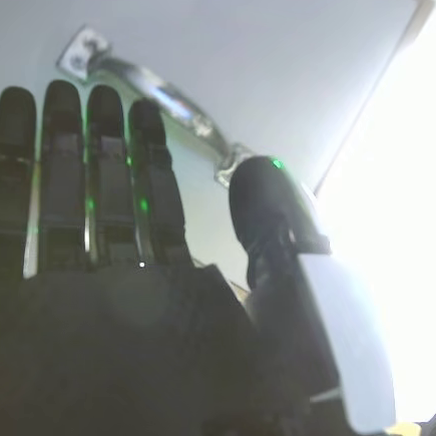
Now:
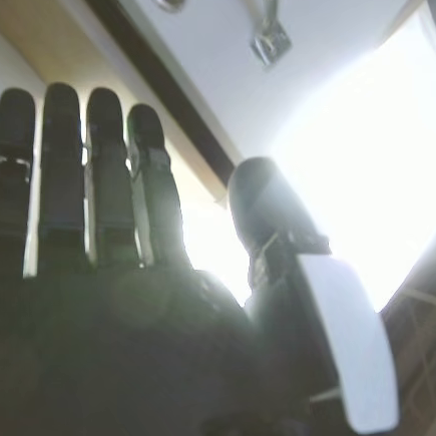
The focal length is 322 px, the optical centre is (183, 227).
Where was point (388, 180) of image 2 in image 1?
out of view
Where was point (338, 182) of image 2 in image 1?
[396, 194]
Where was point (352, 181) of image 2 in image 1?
[412, 187]
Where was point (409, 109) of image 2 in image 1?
out of view
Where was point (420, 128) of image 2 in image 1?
out of view
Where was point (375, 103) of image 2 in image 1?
[415, 95]
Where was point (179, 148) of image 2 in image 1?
hidden
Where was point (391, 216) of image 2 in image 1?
out of view
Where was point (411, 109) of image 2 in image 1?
out of view
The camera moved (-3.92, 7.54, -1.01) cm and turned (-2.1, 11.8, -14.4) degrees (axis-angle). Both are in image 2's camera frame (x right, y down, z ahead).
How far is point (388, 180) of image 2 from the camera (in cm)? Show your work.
Match in image 1: out of view, so can't triangulate
Depth ≈ 57.0 cm
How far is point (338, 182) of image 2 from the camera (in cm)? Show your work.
Match in image 1: (396, 194)
Lens distortion: too large to triangulate
Depth ≈ 52.9 cm
